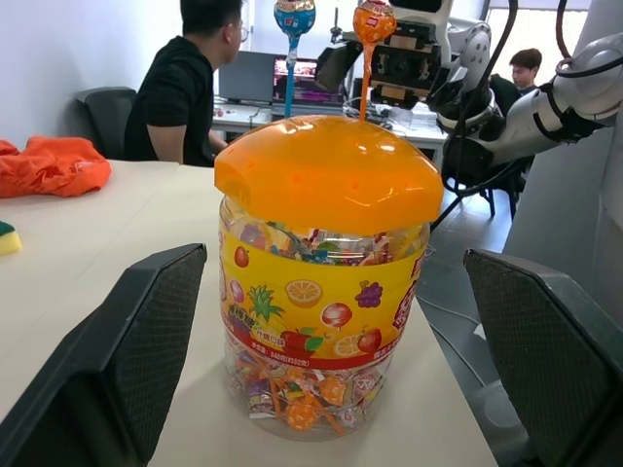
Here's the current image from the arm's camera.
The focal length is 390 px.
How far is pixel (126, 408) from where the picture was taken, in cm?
Roughly 6.1 cm from the viewpoint.

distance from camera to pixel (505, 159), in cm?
I'd say 45.2 cm.

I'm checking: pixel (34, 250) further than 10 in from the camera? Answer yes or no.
yes

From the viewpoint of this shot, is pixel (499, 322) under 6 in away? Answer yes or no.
yes

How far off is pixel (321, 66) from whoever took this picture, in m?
0.285 m or so.

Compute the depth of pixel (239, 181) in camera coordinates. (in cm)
About 17.1 cm from the camera.

